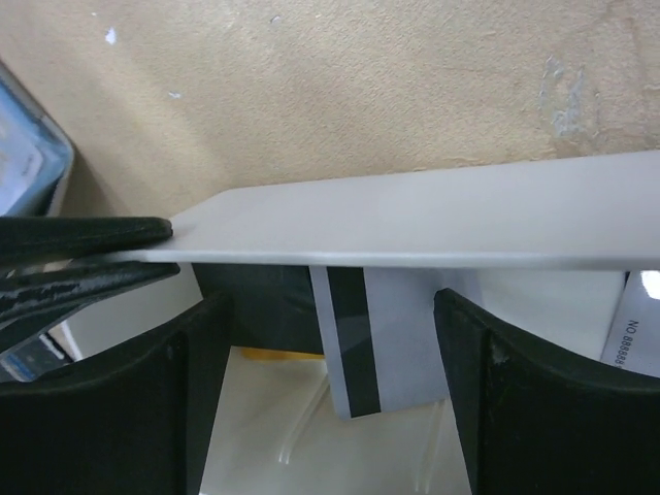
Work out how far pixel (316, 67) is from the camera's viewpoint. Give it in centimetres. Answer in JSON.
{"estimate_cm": 14.8}
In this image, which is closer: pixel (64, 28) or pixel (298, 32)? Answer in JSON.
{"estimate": "pixel (298, 32)"}
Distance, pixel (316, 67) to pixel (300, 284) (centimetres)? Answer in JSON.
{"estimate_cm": 8.4}
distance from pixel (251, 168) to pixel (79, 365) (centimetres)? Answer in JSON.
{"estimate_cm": 11.4}
